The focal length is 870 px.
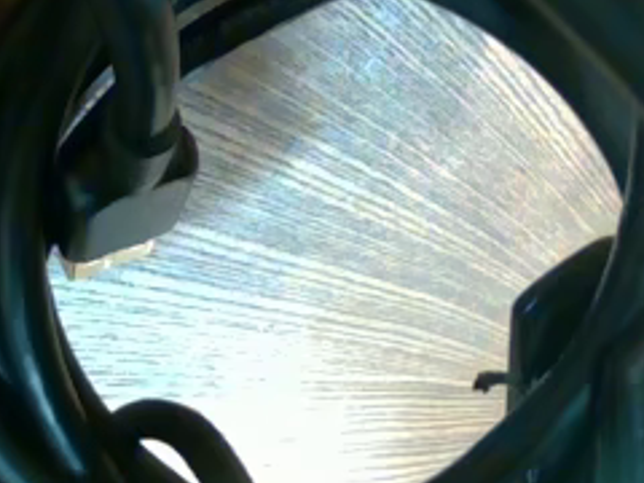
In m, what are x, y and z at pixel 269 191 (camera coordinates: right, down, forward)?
(-0.010, -0.009, 0.167)

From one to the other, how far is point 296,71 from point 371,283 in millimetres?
90

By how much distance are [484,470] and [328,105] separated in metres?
0.080

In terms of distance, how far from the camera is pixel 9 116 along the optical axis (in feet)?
0.312

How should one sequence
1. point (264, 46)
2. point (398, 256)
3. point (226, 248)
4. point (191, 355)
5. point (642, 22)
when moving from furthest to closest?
point (398, 256), point (191, 355), point (226, 248), point (264, 46), point (642, 22)

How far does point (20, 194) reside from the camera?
0.098 meters

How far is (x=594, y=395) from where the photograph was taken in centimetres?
9.0

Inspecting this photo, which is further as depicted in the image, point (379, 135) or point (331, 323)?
point (331, 323)

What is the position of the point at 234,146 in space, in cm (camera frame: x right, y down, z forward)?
(-1.5, -1.6, 15.0)

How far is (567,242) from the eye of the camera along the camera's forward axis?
0.303 metres

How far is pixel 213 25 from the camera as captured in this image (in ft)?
0.337

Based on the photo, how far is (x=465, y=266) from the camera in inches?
10.21

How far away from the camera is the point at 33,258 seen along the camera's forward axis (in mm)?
100

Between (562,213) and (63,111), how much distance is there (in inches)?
8.28

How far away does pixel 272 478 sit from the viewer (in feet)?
0.947

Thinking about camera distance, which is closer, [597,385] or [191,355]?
[597,385]

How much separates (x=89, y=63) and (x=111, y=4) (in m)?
0.017

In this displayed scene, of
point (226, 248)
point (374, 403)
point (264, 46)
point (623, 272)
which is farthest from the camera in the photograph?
point (374, 403)

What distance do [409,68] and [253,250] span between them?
0.048 meters

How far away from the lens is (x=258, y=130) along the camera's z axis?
0.151m

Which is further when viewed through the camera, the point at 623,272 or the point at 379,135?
the point at 379,135

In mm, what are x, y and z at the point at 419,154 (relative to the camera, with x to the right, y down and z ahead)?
(21, -19, 193)
